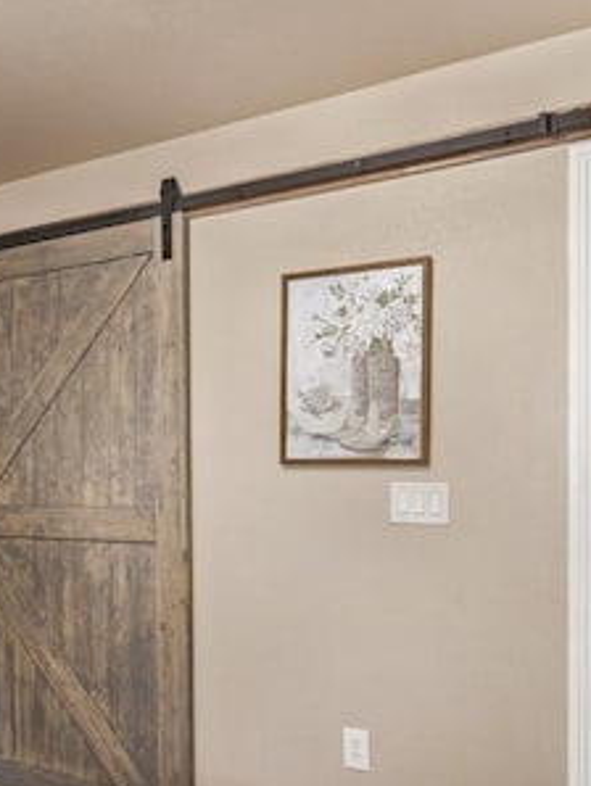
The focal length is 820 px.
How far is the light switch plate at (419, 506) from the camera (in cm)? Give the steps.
Edges: (388, 503), (449, 503)
True span ≈ 19.1 cm
Span in pixels = 449 - 388 = 61 px
Distance = focal length · true span / span in pixels = 820 · 19.1 / 61 = 256.8 cm
